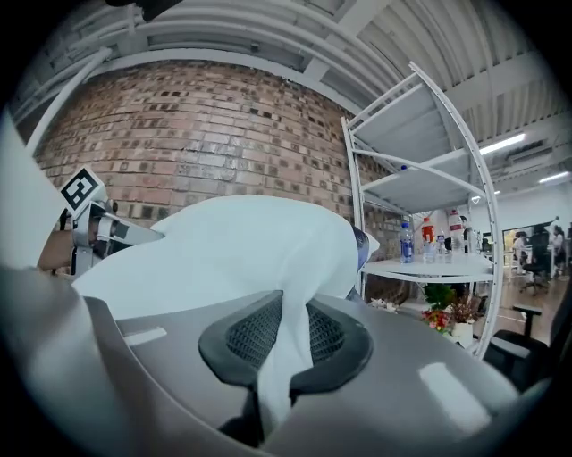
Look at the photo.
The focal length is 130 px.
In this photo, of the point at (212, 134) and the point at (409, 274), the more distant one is the point at (212, 134).
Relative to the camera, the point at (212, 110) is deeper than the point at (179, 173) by 7.5 cm.
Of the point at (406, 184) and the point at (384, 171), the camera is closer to the point at (406, 184).
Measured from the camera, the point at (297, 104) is 72.5 cm away.
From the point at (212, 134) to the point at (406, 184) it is 96.7 cm.
